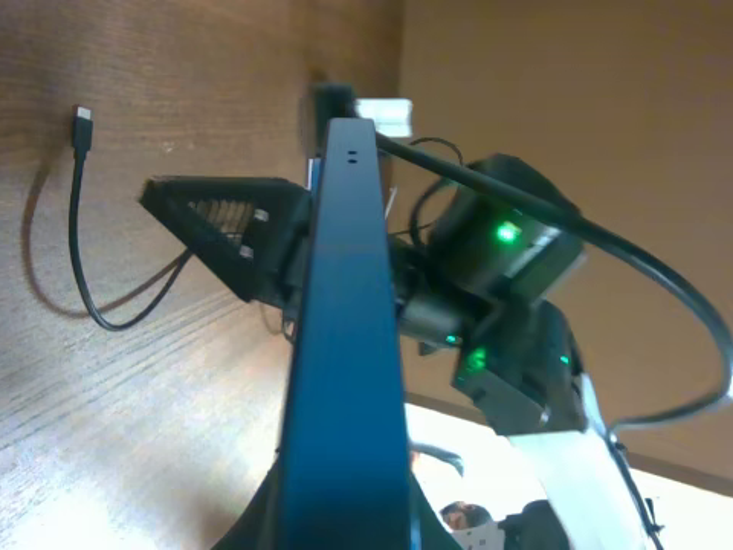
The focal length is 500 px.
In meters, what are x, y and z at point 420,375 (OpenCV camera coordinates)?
(0.120, 0.222, 1.107)

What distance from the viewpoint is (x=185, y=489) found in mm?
470

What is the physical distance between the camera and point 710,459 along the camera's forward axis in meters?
0.934

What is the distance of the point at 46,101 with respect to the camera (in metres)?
0.270

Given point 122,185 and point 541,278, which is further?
point 122,185

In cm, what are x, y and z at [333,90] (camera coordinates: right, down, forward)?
(-1.8, -10.0, 27.0)

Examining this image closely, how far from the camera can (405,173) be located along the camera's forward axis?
999 millimetres

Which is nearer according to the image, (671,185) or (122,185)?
(122,185)

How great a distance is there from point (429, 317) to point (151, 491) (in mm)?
303

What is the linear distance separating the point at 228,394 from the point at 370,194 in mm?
451

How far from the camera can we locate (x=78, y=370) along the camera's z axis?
32.2 cm

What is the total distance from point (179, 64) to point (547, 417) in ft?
1.156

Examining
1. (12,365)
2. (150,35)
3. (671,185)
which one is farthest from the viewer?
(671,185)

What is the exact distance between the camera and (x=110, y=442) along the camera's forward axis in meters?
0.361

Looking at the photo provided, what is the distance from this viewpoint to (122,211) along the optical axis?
1.105ft

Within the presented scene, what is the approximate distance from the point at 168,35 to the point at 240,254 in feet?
0.666

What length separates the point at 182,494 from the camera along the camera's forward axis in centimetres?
46.5

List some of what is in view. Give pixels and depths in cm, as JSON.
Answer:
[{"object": "phone", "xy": [350, 304], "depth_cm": 8.8}]
